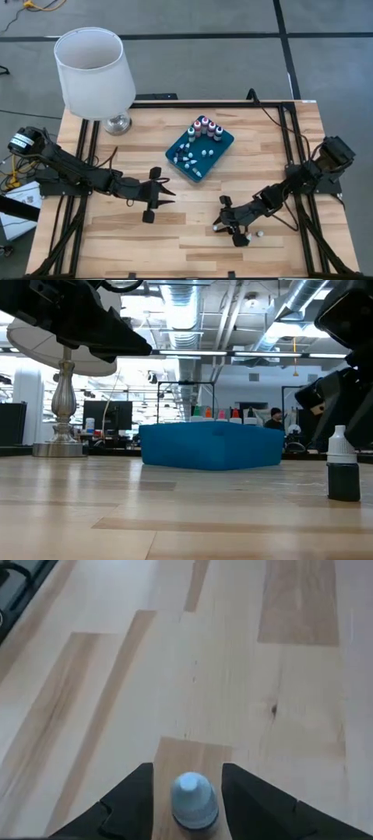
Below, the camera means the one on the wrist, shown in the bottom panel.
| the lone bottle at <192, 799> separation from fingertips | 0.5 inches |
